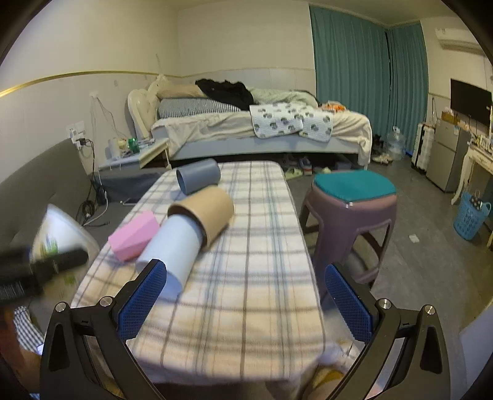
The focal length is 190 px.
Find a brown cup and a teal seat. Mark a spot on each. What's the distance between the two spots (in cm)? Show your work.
Brown cup: pixel (205, 212), depth: about 27.5 cm
Teal seat: pixel (355, 186), depth: about 53.7 cm
Offset across the image: about 41.8 cm
Depth offset = 53.7 - 27.5 = 26.2 cm
Total distance = sqrt(offset across the image^2 + depth offset^2) = sqrt(41.8^2 + 26.2^2) = 49.3 cm
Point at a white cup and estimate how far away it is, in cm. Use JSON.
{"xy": [174, 249], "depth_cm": 22.2}
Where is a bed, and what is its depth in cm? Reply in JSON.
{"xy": [262, 129], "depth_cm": 140.7}
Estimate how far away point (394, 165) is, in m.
1.92
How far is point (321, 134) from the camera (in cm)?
138.1
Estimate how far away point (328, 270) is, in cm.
10.1
